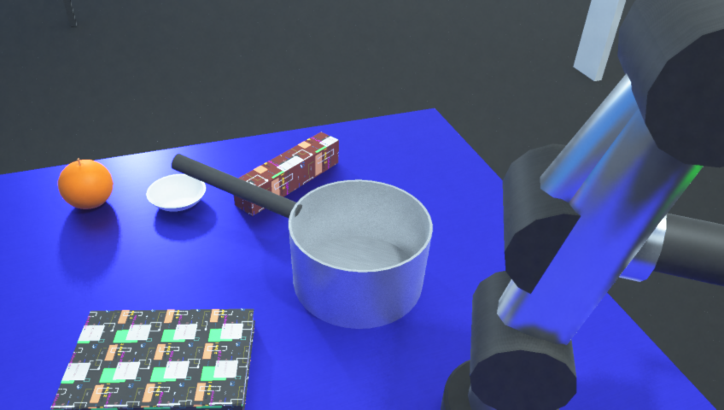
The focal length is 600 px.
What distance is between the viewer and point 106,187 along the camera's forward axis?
0.84m

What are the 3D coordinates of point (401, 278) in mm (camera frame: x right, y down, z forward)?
(44, 83, 668)

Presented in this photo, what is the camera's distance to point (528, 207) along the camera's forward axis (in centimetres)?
44.3

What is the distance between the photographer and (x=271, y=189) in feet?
2.84

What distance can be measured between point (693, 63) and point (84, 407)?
0.59 metres

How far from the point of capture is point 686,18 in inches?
12.96

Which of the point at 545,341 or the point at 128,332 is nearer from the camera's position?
the point at 545,341

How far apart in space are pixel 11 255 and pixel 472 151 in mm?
704

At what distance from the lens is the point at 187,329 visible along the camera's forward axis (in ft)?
2.18

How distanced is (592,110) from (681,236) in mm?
2478

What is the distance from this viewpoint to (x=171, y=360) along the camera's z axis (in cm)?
63.0

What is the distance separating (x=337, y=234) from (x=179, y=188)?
0.852 feet

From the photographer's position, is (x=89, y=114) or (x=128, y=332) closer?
(x=128, y=332)

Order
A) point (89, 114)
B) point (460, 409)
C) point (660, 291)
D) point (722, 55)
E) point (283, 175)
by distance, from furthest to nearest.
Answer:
1. point (89, 114)
2. point (660, 291)
3. point (283, 175)
4. point (460, 409)
5. point (722, 55)

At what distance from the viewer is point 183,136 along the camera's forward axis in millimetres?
2436

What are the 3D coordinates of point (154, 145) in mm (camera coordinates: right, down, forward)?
(-822, -236, 2373)

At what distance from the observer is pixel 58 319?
27.39 inches
